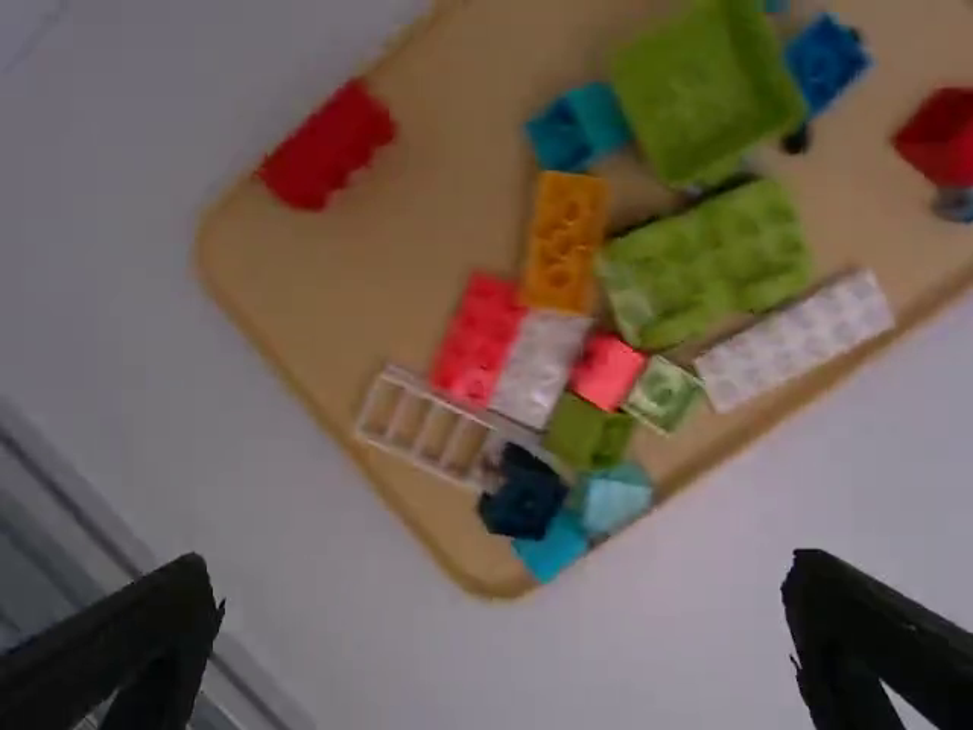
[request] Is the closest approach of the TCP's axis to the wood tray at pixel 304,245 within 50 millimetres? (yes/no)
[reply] no
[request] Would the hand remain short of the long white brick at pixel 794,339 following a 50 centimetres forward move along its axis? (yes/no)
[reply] no
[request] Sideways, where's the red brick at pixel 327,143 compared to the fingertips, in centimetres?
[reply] 7.9 centimetres to the left
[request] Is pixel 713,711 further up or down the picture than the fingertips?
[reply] down
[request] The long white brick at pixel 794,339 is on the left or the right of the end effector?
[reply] right
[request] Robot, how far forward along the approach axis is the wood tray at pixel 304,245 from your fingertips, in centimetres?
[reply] 23.8 centimetres
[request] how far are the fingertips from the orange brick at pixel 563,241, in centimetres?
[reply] 21.3 centimetres
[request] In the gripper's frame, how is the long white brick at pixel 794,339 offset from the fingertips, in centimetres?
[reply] 14.8 centimetres to the right, 4.4 centimetres down, 20.4 centimetres forward
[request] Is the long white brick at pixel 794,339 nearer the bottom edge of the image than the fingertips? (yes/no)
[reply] no
